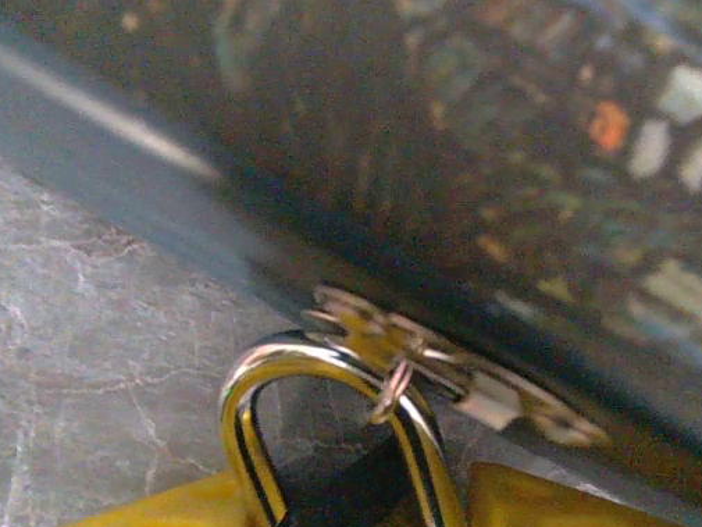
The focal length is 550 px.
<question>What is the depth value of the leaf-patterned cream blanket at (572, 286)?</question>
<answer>I don't see the leaf-patterned cream blanket anywhere in the frame.</answer>
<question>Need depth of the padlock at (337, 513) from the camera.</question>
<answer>The estimated depth of the padlock at (337, 513) from the camera is 7 cm.</answer>
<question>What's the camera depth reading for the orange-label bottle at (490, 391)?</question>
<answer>I can't see the orange-label bottle here.</answer>
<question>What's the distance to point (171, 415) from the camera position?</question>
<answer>The distance between the lens and point (171, 415) is 9 cm.</answer>
